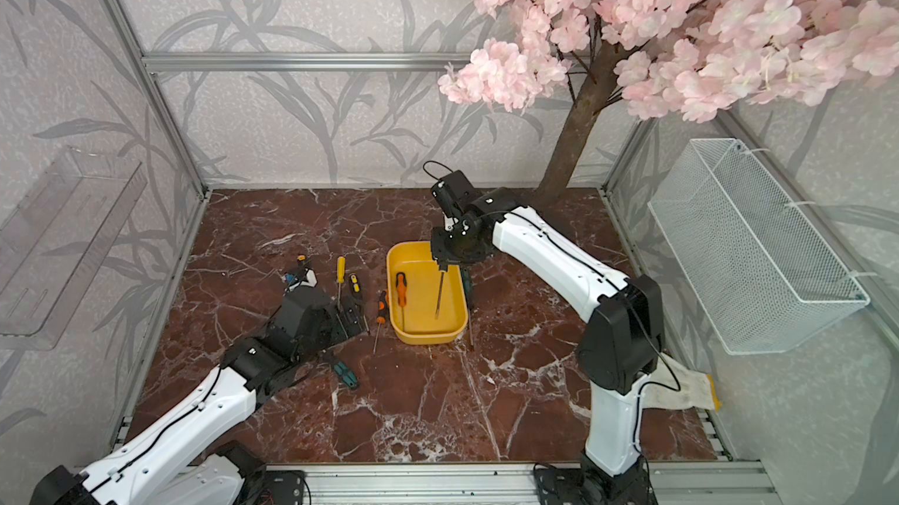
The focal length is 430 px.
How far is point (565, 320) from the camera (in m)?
0.969
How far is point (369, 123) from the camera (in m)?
1.114
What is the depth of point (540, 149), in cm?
119.0
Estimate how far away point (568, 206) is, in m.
1.188
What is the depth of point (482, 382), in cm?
87.9
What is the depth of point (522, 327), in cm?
95.9
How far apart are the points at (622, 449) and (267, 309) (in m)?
0.724
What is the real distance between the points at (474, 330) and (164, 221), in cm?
81.6
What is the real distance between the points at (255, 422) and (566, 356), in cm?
64.8
